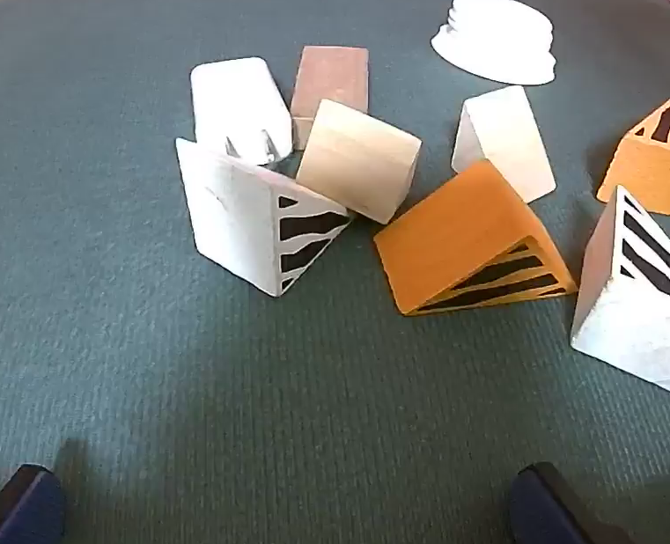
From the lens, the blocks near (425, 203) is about 15.0 cm away.
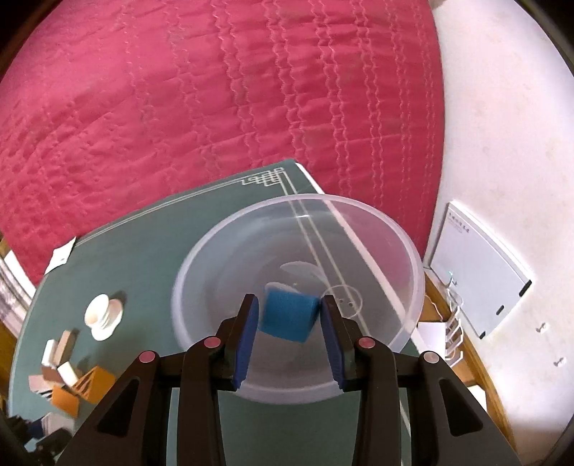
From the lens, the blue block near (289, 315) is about 11.6 cm away.
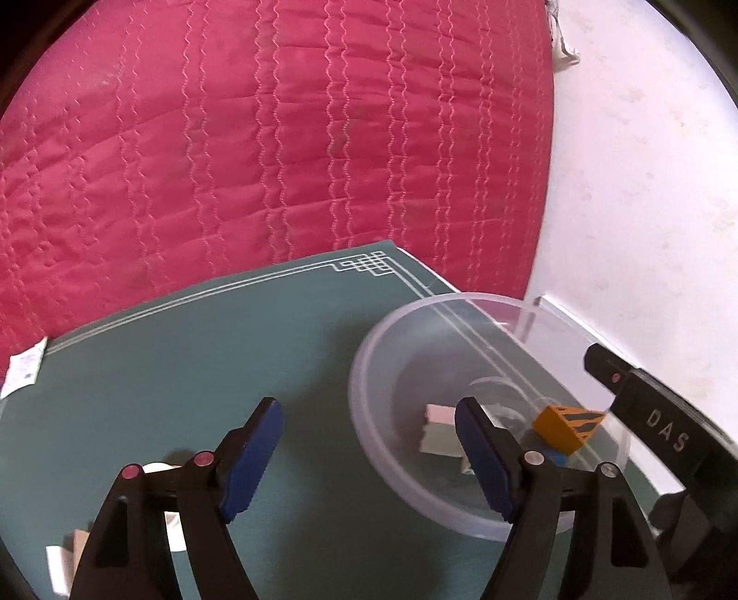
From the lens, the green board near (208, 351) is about 25.2 cm away.
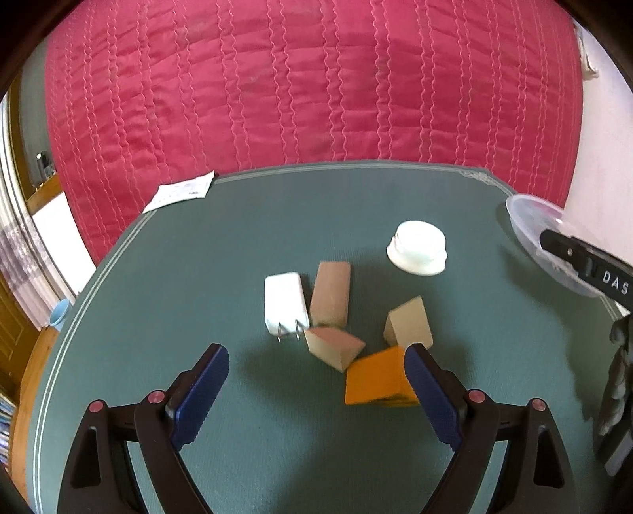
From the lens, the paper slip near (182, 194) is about 39.8 cm away.
